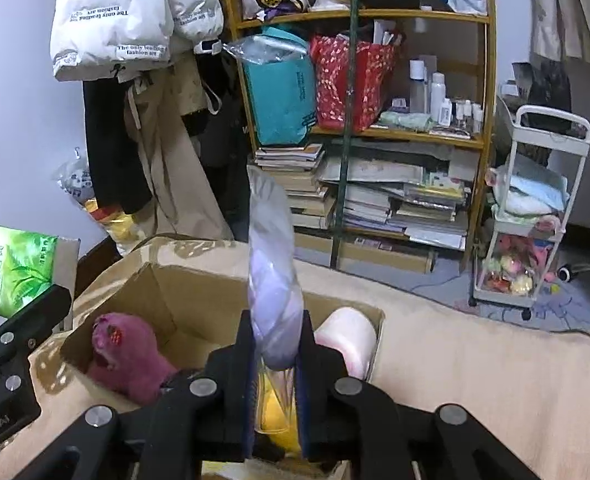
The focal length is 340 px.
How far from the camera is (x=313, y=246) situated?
1.157m

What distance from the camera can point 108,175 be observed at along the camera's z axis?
92.3cm

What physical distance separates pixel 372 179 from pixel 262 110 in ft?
1.219

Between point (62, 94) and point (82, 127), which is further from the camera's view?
point (82, 127)

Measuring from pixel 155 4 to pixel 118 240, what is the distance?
0.822 m

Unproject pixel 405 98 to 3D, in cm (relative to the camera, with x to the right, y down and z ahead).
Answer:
(33.8, -42.2, 93.3)

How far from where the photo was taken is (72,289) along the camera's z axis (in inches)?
6.12

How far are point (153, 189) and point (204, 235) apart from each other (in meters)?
0.243

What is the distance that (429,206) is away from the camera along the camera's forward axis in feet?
3.131

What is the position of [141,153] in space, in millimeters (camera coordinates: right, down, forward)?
(-478, -272, 967)

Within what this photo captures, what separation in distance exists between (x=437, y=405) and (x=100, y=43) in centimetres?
82.9

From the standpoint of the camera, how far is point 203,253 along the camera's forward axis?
0.548m

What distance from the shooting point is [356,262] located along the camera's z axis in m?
1.119

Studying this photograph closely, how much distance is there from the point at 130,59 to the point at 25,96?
1.802 ft

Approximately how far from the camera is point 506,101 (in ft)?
2.324

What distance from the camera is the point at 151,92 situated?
86.3cm

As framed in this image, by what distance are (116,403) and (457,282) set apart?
1.005 meters

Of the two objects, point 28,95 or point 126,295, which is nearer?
point 126,295

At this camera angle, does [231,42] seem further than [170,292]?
Yes

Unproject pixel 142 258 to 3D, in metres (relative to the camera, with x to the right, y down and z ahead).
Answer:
(-0.266, 0.033, 0.558)

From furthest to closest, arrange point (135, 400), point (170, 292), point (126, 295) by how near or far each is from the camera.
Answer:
point (170, 292) → point (126, 295) → point (135, 400)

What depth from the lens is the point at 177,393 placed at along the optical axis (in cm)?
7.4

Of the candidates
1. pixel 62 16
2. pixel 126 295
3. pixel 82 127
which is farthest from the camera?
pixel 82 127
